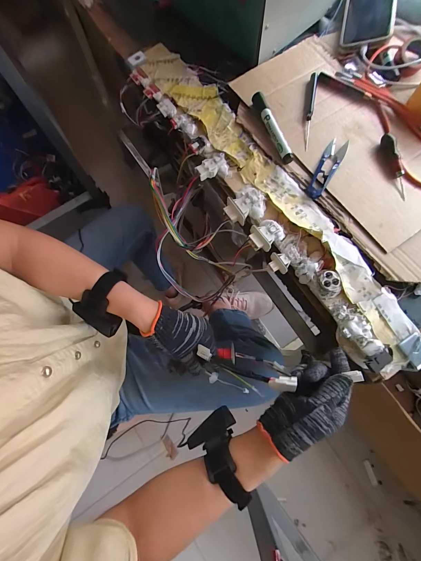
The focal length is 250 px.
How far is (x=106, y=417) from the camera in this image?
0.338m

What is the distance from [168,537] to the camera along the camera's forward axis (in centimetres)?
28.3

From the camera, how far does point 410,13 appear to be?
1.567 feet

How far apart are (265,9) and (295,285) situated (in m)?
0.444

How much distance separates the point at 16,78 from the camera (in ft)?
1.751

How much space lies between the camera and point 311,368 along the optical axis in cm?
32.6

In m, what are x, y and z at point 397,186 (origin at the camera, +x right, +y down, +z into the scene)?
(0.290, -0.146, 0.394)

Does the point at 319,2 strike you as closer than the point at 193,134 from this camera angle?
No

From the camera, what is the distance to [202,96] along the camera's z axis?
444 mm

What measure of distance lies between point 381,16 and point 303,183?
0.375m

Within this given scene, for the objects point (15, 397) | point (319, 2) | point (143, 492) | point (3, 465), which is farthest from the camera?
point (319, 2)

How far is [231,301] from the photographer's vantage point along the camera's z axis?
2.684 ft

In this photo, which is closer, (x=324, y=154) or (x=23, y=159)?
(x=324, y=154)

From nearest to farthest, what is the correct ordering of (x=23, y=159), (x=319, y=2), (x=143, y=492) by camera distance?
(x=143, y=492) → (x=319, y=2) → (x=23, y=159)

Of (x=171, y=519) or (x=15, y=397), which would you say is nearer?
(x=15, y=397)

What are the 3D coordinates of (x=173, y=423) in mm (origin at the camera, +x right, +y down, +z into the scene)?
(-147, 573, 1010)

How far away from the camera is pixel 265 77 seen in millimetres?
445

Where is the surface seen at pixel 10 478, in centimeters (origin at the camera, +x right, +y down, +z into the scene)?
(-14.5, 14.4, 18.4)

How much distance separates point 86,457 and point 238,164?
1.411 feet

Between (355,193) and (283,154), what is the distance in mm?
125

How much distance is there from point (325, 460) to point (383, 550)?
300 mm

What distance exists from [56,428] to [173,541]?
192 millimetres

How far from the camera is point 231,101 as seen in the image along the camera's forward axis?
1.439ft
